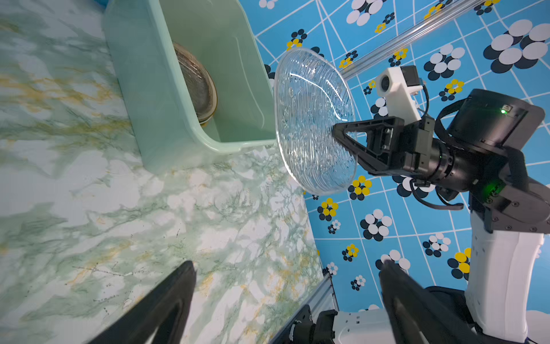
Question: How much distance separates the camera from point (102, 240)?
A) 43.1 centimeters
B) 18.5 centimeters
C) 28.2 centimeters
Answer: C

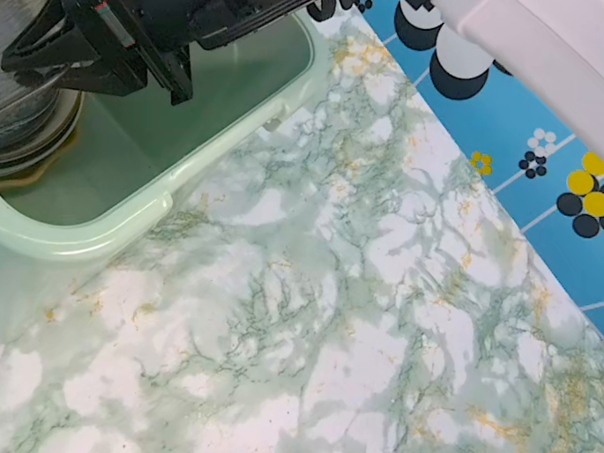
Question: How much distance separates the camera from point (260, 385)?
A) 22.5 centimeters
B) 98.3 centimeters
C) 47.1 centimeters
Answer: C

